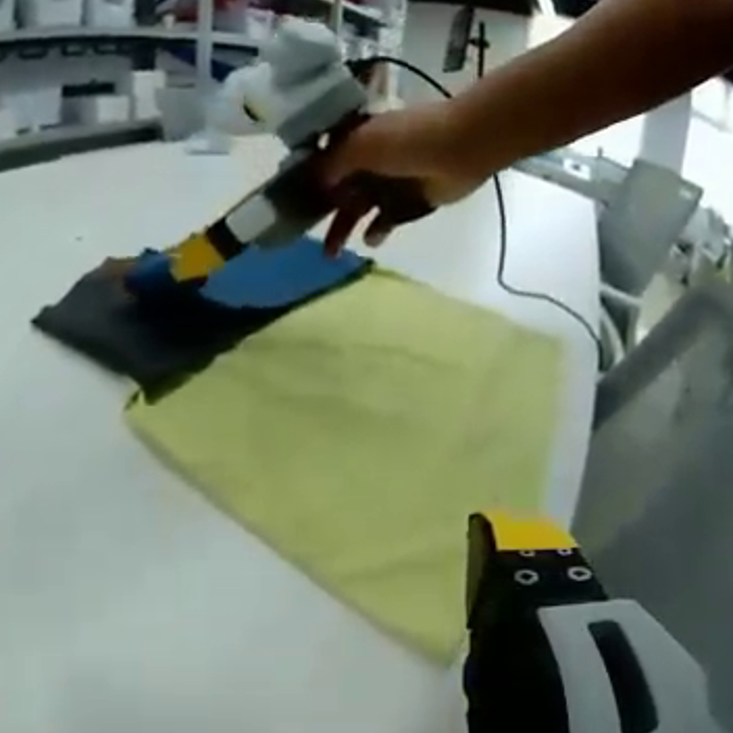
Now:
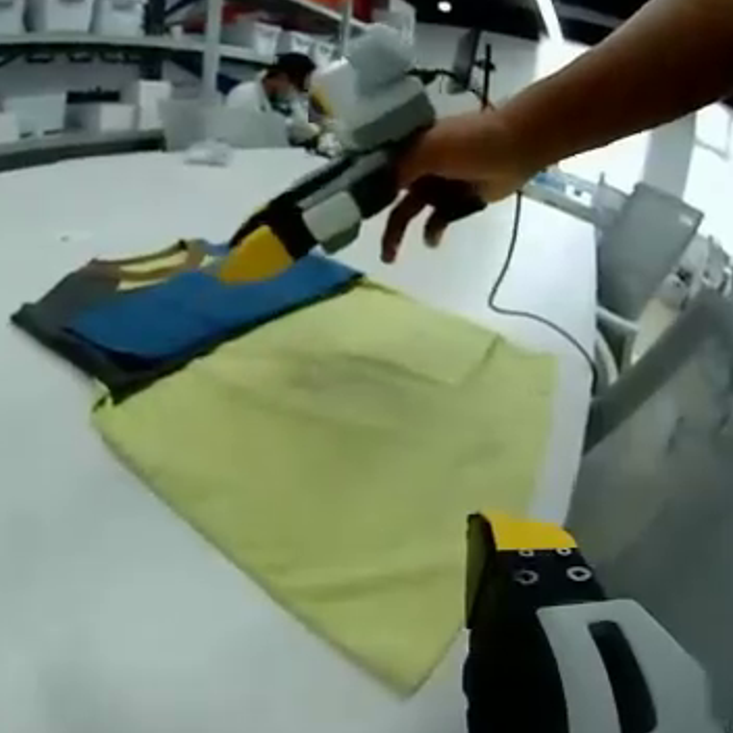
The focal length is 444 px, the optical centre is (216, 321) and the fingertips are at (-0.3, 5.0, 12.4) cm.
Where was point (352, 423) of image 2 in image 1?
[376, 411]
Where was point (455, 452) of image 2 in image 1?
[471, 437]
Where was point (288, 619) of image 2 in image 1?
[329, 602]
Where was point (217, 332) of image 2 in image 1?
[240, 325]
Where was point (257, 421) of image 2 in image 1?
[287, 412]
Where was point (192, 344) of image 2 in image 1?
[217, 339]
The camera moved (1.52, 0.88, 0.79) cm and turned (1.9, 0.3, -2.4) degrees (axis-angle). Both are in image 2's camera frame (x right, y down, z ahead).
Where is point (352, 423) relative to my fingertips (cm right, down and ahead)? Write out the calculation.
Match in image 1: (376, 411)
Lens distortion: too large to triangulate
Estimated depth ≈ 27.8 cm
Right of the camera ≈ 9.0 cm
Down from the camera ≈ 6.8 cm
Offset = (right, down, depth) - fingertips = (9.0, 6.8, 27.8) - (-0.3, 5.0, 12.4) = (9.3, 1.8, 15.4) cm
If I closed now, would that point be between the fingertips? no
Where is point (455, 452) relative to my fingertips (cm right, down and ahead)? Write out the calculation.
Match in image 1: (471, 437)
Lens distortion: too large to triangulate
Estimated depth ≈ 25.4 cm
Right of the camera ≈ 15.8 cm
Down from the camera ≈ 8.7 cm
Offset = (right, down, depth) - fingertips = (15.8, 8.7, 25.4) - (-0.3, 5.0, 12.4) = (16.1, 3.7, 13.0) cm
If I closed now, would that point be between the fingertips? no
